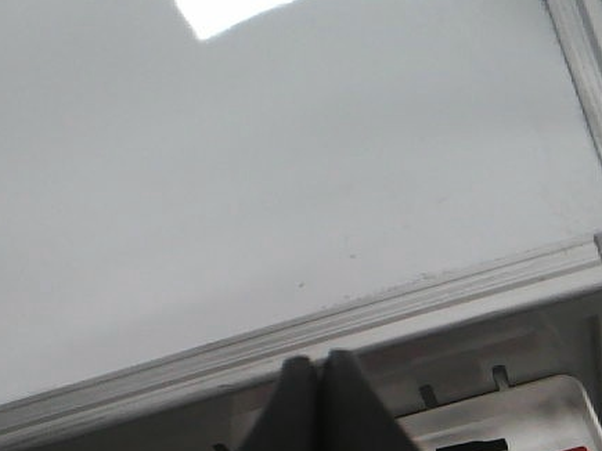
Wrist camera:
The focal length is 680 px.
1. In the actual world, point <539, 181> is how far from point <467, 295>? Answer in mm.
The Euclidean distance from point <539, 181> to point <467, 295> measures 50 mm.
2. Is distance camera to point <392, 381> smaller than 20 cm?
no
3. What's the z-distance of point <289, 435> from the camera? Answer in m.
The camera is separated from point <289, 435> by 0.086 m.
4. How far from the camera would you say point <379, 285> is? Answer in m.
The range from the camera to point <379, 285> is 0.256 m.
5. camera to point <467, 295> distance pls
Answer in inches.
Point <467, 295> has a depth from the camera of 9.8 in.
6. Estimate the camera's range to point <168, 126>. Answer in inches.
From the lens, point <168, 126> is about 10.9 in away.
